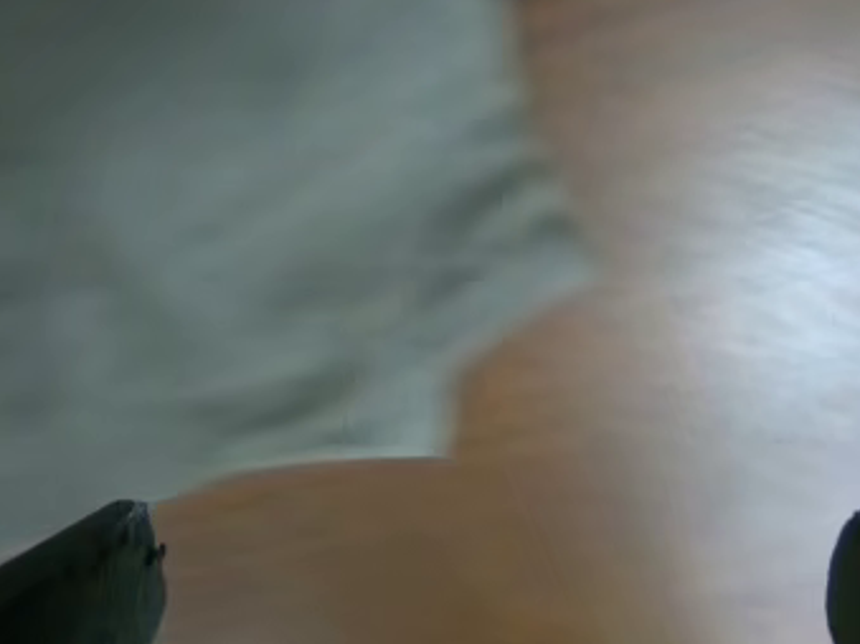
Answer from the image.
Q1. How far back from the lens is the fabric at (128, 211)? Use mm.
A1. 176 mm

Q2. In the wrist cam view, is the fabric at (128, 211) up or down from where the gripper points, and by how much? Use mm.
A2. 5 mm up

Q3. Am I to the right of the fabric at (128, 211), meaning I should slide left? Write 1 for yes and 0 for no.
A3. 1

